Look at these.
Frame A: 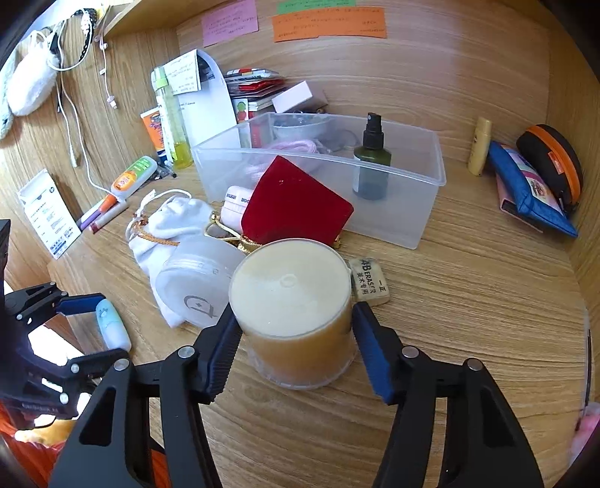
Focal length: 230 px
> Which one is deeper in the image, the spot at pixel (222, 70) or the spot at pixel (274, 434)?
the spot at pixel (222, 70)
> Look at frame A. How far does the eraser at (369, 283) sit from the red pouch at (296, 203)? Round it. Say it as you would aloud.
eight centimetres
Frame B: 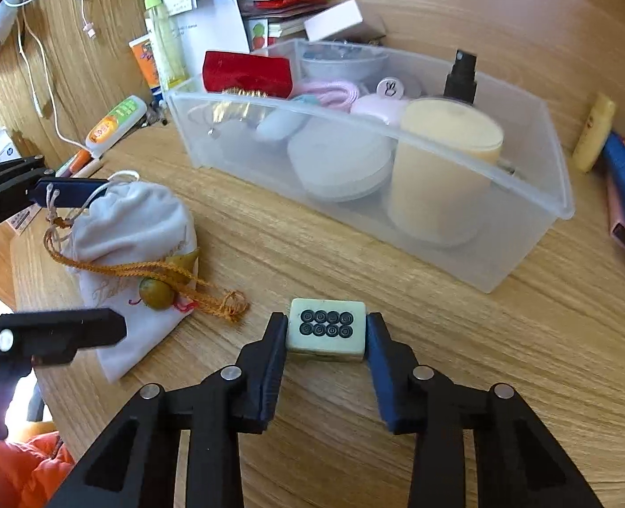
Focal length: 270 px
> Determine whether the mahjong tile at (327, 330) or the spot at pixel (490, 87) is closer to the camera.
the mahjong tile at (327, 330)
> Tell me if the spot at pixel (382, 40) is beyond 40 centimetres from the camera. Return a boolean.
false
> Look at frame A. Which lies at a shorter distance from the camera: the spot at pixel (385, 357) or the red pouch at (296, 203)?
the spot at pixel (385, 357)
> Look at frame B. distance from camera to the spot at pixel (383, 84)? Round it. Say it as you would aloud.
seventeen centimetres
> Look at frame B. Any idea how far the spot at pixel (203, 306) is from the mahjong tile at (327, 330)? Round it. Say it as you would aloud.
seven centimetres
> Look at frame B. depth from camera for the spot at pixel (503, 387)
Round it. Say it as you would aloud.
six centimetres
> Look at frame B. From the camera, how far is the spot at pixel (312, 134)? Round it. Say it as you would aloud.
twelve centimetres
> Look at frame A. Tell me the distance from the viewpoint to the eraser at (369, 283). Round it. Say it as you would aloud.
sixteen centimetres
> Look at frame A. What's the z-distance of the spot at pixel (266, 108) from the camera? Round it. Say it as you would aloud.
thirty-four centimetres
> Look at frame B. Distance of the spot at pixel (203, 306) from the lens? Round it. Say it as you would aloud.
fourteen centimetres
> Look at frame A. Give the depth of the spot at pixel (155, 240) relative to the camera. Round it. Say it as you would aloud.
sixteen centimetres
